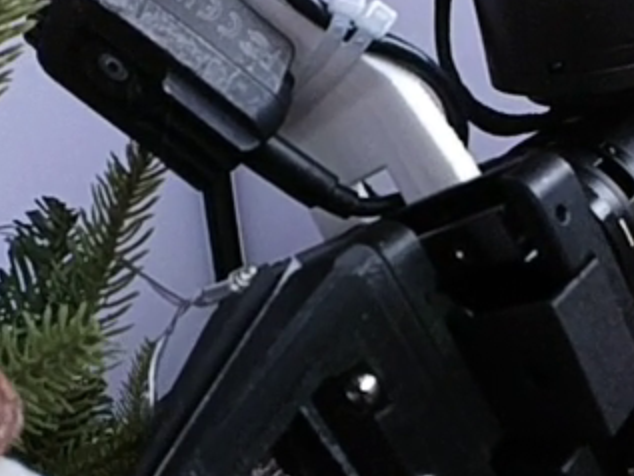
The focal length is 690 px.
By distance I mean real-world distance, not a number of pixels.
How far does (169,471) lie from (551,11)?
0.133 meters

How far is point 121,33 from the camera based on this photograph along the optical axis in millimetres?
115

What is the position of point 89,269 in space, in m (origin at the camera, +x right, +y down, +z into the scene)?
(-0.062, 0.008, 0.179)

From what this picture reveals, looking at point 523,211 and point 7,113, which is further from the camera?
point 7,113

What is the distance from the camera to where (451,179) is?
0.131 metres

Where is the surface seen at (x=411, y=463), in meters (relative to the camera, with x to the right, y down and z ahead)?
(0.016, 0.038, 0.111)

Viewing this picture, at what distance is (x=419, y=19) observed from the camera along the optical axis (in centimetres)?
72.8

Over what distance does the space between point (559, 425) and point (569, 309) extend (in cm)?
2.2

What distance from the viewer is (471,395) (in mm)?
116

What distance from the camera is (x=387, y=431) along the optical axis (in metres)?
0.110

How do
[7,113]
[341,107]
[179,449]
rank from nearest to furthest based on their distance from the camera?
[179,449] < [341,107] < [7,113]

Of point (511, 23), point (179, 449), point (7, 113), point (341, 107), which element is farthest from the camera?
point (7, 113)

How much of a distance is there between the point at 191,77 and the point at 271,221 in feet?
2.642

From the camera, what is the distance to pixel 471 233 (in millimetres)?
113

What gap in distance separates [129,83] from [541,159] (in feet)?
0.251

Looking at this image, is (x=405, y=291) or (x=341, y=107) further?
(x=341, y=107)

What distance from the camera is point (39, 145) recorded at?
0.672 m

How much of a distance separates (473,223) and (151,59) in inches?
2.47

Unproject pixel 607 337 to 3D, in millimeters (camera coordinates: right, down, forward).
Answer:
(47, 15, 104)

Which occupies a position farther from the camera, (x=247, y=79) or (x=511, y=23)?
(x=511, y=23)

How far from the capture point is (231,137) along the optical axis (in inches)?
4.87

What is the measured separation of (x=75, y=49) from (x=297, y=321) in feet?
0.226

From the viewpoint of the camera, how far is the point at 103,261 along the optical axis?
0.589ft
